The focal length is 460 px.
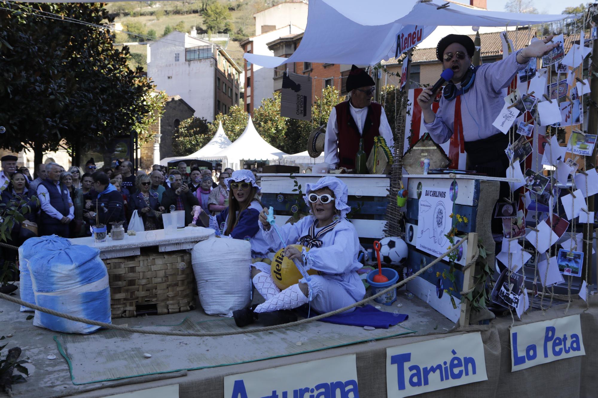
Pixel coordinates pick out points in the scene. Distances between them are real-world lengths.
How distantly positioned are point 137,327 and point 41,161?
273 inches

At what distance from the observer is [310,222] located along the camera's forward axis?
152 inches

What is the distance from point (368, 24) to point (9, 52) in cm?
618

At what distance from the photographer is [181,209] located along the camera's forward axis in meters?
7.24

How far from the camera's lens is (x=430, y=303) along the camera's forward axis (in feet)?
12.2

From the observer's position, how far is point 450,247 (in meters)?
3.33

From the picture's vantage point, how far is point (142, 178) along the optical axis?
23.3ft

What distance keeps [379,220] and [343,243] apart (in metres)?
1.20

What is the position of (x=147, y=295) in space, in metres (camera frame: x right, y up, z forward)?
(-1.16, -0.74, 3.54)

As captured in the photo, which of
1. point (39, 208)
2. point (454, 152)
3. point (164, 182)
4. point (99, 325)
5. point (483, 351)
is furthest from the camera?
point (164, 182)

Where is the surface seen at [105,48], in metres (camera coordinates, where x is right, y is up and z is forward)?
(-4.12, 3.21, 9.82)

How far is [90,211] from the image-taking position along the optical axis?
6.61 m

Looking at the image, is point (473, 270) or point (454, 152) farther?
point (454, 152)

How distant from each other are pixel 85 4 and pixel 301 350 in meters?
9.31

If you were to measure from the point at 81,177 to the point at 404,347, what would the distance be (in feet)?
22.7

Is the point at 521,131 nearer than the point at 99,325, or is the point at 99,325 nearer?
the point at 99,325

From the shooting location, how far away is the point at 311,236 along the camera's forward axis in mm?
3740

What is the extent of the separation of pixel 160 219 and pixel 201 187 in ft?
4.29

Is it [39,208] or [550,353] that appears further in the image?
[39,208]

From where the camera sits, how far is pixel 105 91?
9570 mm

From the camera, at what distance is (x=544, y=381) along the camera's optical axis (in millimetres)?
3312

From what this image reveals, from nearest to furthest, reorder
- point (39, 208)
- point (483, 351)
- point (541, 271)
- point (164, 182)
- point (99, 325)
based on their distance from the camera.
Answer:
point (99, 325) < point (483, 351) < point (541, 271) < point (39, 208) < point (164, 182)

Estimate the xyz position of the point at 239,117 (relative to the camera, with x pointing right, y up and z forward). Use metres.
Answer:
(-4.14, 5.66, 31.86)
